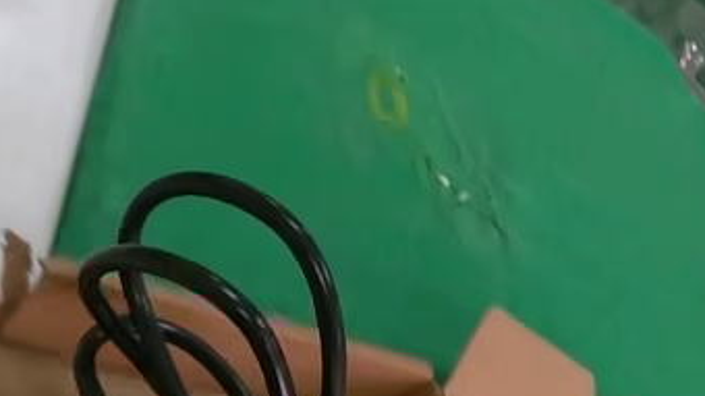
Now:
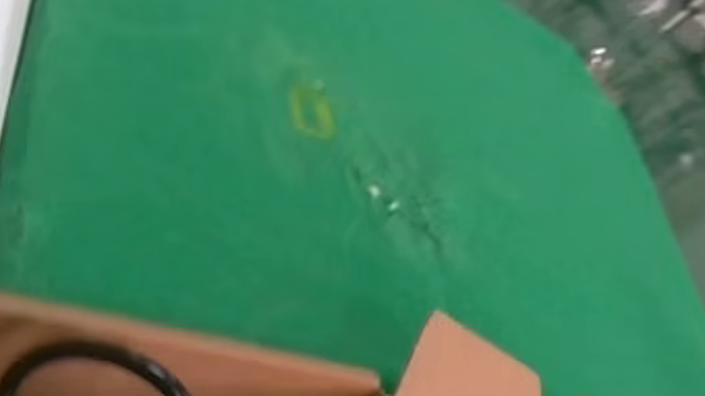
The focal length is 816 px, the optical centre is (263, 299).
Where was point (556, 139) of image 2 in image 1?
[637, 138]
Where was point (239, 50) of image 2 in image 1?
[321, 34]
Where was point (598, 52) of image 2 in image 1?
[691, 48]
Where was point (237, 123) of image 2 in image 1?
[314, 107]
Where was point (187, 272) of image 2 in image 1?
[255, 252]
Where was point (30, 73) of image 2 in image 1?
[118, 50]
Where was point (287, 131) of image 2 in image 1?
[362, 117]
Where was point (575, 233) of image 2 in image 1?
[647, 235]
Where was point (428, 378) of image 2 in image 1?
[480, 372]
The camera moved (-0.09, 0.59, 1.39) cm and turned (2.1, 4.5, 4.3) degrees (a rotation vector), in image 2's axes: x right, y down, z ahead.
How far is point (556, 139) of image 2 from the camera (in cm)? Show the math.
Match in image 1: (637, 138)
Lens distortion: small
With the camera's turn undone = (637, 138) rotated by (-2.1, -4.5, -4.3) degrees = (548, 149)
Shift in y = 149 - 139 = 10 px
Pixels from centre = 149 - 299 = -150 px
Depth = (focal length × move down - pixels from centre × move ahead) / shift = (816 × 0.59 - (-150) × 1.39) / 10 = (481.44 - (-208.5)) / 10 = 689.94 / 10 = 69.0 cm
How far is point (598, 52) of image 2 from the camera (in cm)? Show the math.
Match in image 1: (691, 48)
Lens distortion: small
With the camera's turn undone = (691, 48) rotated by (-2.1, -4.5, -4.3) degrees = (591, 61)
Shift in y = 61 - 52 = 9 px, too small to triangulate
Depth ≈ 354.3 cm
